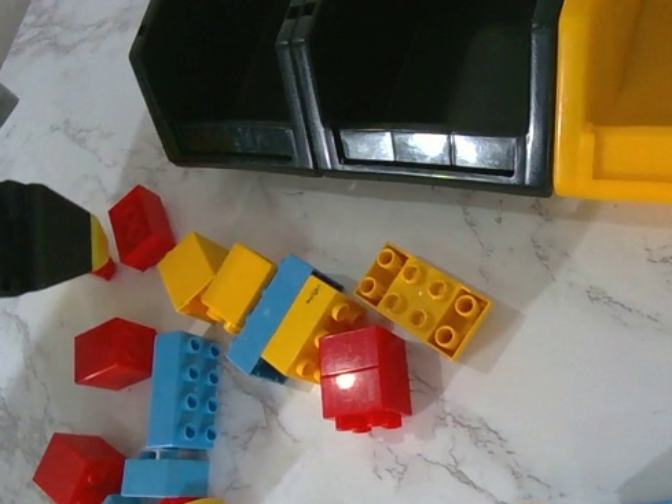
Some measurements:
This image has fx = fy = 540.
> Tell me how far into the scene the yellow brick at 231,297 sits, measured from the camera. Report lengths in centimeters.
The camera is 29 centimeters from the yellow brick at 231,297.
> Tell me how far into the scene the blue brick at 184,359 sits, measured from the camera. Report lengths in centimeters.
The camera is 30 centimeters from the blue brick at 184,359.
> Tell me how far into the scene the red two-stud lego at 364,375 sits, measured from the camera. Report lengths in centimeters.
The camera is 24 centimeters from the red two-stud lego at 364,375.
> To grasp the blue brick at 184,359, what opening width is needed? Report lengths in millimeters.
Close to 35 millimeters.
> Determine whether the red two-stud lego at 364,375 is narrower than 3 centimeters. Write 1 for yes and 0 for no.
0
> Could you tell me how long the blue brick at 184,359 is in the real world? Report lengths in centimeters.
Roughly 6 centimeters at its longest.
